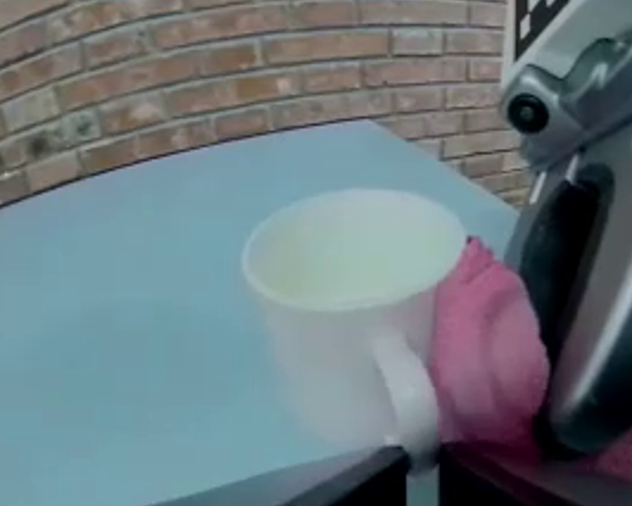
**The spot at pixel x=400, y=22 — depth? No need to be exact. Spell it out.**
Sixty-one centimetres

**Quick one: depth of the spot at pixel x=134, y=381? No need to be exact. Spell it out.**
Twenty-one centimetres

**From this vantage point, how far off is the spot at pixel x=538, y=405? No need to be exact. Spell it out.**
Nine centimetres

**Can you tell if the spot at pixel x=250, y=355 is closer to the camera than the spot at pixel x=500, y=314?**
No

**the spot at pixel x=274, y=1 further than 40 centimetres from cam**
Yes

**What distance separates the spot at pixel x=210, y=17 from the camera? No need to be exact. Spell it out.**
Fifty-six centimetres

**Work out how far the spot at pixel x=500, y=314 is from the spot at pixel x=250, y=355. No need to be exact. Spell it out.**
Sixteen centimetres

